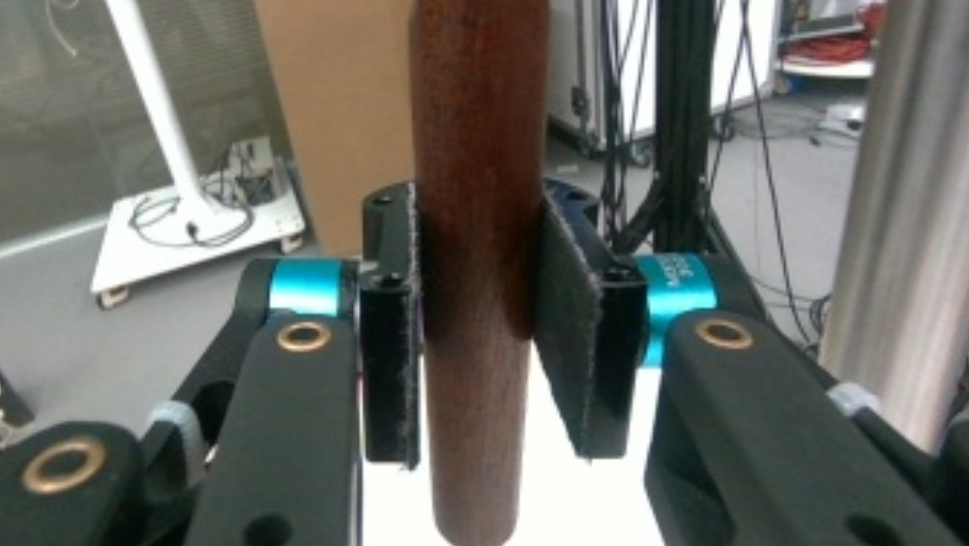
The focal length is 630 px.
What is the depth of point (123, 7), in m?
1.881
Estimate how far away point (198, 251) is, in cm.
202.6
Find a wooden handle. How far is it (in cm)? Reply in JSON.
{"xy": [491, 216], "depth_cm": 9.3}
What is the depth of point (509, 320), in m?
0.107
